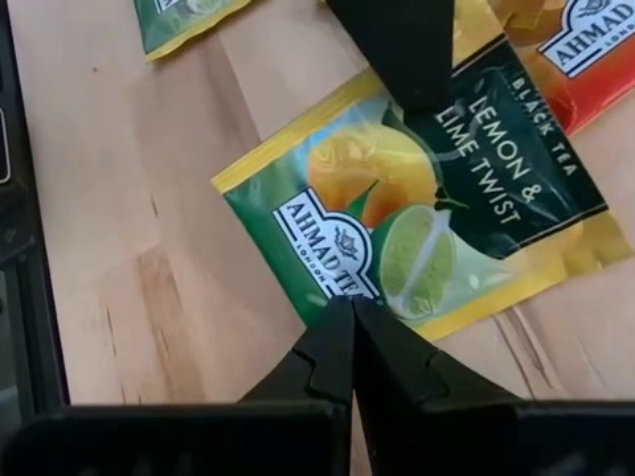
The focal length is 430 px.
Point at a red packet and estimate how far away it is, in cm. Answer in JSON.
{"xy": [594, 45], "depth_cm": 10.3}
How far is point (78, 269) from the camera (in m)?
0.15
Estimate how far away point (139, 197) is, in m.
0.15
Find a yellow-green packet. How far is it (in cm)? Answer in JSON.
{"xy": [427, 212], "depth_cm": 10.8}
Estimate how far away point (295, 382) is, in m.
0.06
